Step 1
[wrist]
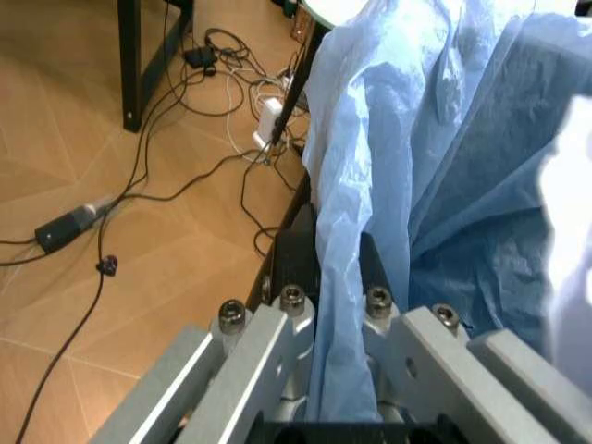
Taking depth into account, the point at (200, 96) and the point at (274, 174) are 0.461 m apart.
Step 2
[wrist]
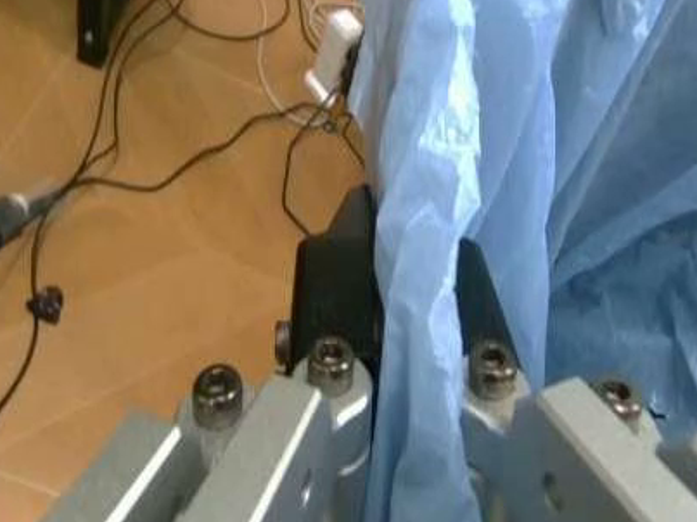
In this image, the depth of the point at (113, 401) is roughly 0.866 m.
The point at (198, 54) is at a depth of 1.299 m.
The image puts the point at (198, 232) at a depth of 1.065 m.
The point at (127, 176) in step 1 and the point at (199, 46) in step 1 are 0.821 m apart.
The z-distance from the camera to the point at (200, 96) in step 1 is 1.388 m.
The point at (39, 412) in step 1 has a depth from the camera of 0.655 m.
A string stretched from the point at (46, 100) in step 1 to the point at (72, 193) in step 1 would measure 0.363 m.
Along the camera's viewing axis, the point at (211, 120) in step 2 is 1.214 m out.
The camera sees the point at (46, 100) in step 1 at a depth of 1.074 m.
